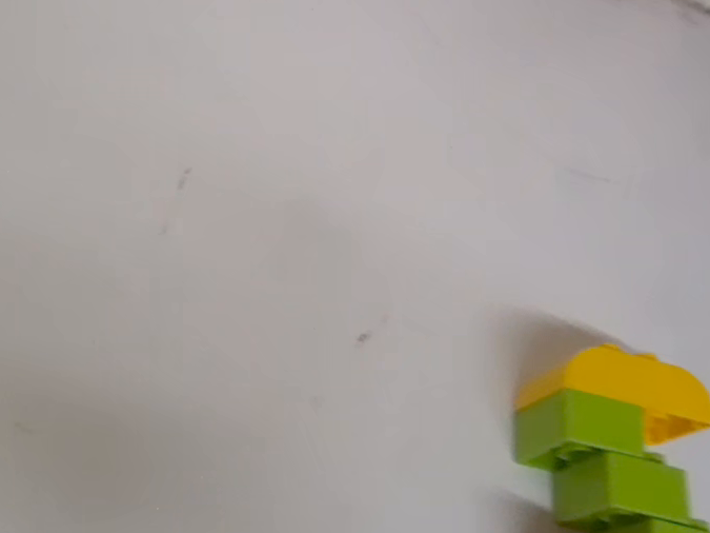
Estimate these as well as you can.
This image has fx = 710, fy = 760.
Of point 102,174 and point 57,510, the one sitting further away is point 102,174.
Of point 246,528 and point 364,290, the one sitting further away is point 364,290.
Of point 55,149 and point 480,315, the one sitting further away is point 480,315.
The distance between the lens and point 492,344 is 12.6 inches.
